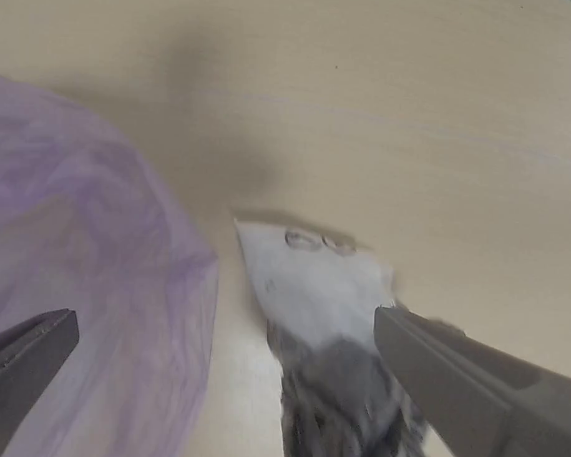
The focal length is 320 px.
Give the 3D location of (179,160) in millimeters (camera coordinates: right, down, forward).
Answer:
(-82, -52, 240)

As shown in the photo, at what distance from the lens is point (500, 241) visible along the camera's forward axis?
280 millimetres

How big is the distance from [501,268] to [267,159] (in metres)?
0.232

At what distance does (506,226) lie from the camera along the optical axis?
0.924 ft

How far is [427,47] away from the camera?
279 mm

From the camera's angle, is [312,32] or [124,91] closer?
[124,91]

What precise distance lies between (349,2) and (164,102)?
20.5cm

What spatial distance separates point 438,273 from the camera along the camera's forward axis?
0.269 m

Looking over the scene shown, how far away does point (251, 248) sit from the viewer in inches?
8.39

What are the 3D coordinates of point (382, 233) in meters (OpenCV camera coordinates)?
(0.077, 0.006, 0.262)

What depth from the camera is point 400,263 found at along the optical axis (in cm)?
26.4

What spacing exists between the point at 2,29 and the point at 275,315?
38.1 centimetres

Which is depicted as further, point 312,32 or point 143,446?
point 312,32

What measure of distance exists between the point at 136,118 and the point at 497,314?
14.13 inches

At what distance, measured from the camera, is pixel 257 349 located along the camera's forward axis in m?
0.246

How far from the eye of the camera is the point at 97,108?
0.229 metres

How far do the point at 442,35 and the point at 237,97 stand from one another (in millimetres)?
224

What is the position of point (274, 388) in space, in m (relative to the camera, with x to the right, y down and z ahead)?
(-0.005, 0.123, 0.246)

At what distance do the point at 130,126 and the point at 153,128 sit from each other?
0.066 feet

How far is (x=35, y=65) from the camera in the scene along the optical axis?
21.8 centimetres
